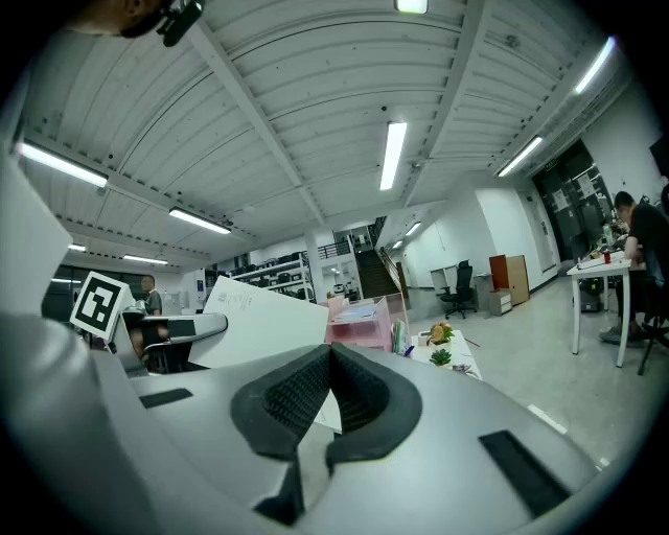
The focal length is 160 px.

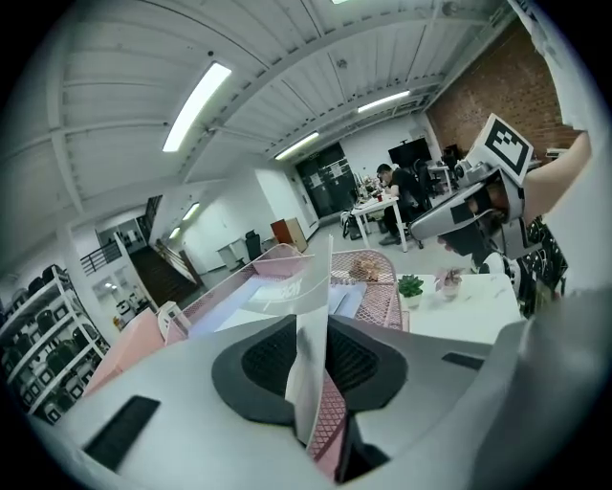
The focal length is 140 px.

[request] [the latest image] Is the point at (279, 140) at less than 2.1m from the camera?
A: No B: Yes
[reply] A
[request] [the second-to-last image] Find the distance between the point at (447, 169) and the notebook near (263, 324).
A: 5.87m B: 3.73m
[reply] B
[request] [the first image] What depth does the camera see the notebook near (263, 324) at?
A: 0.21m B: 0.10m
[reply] A
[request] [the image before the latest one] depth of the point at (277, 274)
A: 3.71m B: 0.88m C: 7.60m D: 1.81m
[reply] A
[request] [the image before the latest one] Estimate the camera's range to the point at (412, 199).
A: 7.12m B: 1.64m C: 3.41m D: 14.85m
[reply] C
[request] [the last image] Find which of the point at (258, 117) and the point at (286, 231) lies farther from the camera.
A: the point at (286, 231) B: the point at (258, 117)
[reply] A
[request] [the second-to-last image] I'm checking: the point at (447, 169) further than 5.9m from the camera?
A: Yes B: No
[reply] B
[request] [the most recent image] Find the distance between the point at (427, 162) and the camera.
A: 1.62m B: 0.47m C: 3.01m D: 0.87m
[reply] C
